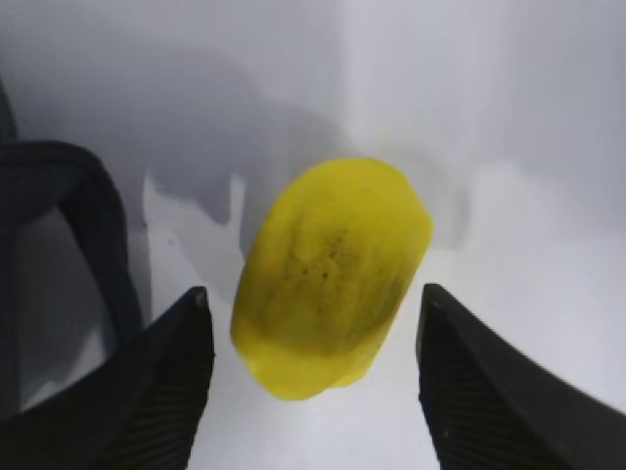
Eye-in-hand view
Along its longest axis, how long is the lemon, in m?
0.07m
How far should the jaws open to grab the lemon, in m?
0.04m
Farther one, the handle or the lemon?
the handle
